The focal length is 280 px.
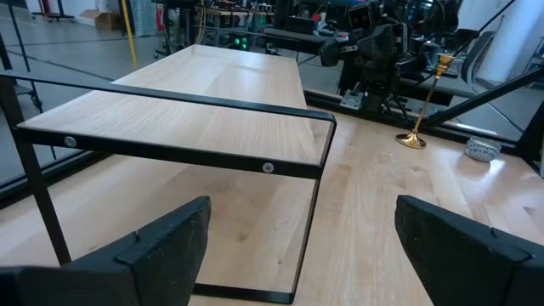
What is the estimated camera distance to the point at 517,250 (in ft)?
0.200

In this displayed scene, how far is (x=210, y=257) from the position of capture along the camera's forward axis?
284mm

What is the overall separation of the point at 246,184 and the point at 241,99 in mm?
158

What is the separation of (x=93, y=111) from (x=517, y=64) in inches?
225.90

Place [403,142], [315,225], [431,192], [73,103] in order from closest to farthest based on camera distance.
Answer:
[73,103], [315,225], [431,192], [403,142]

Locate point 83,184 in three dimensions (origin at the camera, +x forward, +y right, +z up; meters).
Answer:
(0.350, -0.244, -0.037)

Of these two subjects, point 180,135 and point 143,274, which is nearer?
point 143,274

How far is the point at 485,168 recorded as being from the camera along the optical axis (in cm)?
55.5

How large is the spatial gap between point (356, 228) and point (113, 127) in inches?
11.55

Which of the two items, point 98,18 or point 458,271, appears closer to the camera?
point 458,271

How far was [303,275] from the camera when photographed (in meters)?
0.279

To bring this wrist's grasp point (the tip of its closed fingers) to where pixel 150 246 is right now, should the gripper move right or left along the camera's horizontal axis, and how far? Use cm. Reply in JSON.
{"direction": "left", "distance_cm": 4.0}

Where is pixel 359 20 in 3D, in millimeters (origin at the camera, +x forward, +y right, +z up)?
(553, 174, 273)

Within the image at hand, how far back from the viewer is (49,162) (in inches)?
13.80

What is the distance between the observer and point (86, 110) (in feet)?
0.674

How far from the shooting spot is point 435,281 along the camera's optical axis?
0.268 ft

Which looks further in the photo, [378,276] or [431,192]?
[431,192]

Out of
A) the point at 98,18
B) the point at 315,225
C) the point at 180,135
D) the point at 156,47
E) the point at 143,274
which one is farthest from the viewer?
the point at 98,18

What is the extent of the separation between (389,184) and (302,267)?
243 millimetres

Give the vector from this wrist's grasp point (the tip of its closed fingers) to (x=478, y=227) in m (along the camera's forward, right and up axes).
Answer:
(-0.037, 0.045, 0.000)

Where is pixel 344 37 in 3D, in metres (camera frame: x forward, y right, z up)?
(0.590, 0.152, 0.254)

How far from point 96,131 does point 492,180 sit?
63.0 cm

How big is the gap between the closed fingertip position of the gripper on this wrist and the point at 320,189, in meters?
0.315

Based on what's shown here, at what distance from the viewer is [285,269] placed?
28.4 cm

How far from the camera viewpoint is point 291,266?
0.287 metres

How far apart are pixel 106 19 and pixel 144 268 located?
21.967ft

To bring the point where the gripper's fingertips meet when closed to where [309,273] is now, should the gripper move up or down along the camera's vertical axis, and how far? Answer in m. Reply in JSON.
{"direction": "down", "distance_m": 0.102}
